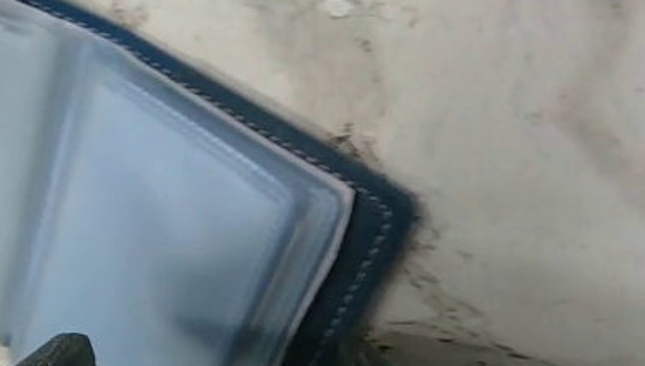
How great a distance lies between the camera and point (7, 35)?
15.3 cm

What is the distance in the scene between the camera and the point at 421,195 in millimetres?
140

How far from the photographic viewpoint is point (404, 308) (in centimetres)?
14.7

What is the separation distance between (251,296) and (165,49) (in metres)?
0.057

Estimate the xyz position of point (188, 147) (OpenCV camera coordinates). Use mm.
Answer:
(-27, -7, 146)

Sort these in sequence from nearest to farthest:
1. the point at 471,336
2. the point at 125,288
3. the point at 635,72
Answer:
the point at 635,72, the point at 471,336, the point at 125,288

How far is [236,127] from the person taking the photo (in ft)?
0.485

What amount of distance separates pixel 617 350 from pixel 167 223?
9.0cm

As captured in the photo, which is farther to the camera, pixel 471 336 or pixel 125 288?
pixel 125 288

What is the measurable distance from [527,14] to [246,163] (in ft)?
0.182

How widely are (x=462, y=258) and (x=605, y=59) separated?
42 millimetres

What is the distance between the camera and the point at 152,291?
0.159m

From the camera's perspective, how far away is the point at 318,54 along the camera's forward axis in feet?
0.467

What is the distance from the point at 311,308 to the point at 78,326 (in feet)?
0.208

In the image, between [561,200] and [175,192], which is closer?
[561,200]

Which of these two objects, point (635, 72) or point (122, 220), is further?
point (122, 220)

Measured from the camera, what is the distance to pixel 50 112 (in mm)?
158

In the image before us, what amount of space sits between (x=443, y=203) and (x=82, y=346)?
0.073m

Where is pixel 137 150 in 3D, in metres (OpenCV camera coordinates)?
(-0.040, -0.007, 0.152)

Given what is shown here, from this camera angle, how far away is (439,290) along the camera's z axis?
142 millimetres

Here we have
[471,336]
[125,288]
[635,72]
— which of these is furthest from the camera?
[125,288]

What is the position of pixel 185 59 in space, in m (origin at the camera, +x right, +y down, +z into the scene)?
(-0.030, -0.026, 0.155)

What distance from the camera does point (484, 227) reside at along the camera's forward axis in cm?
13.6
